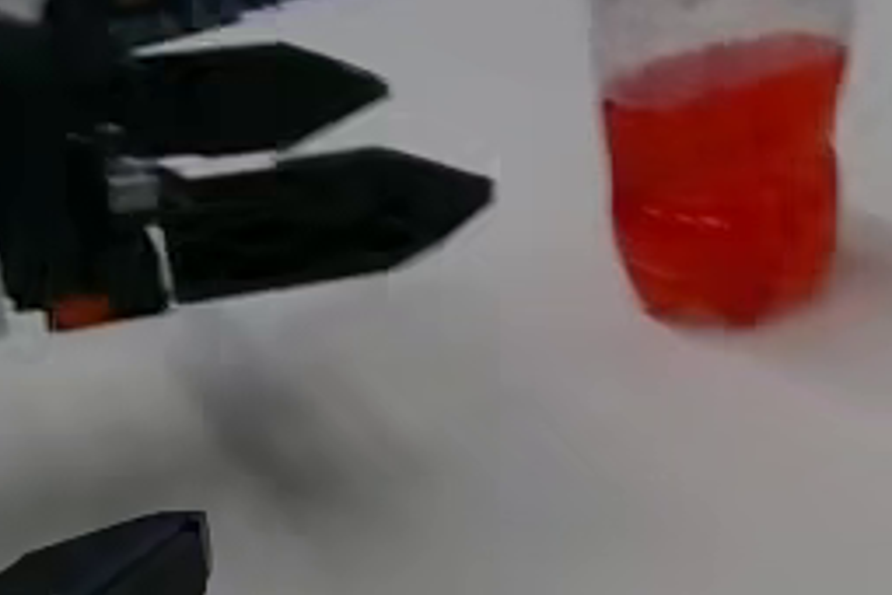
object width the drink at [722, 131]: 60 mm.
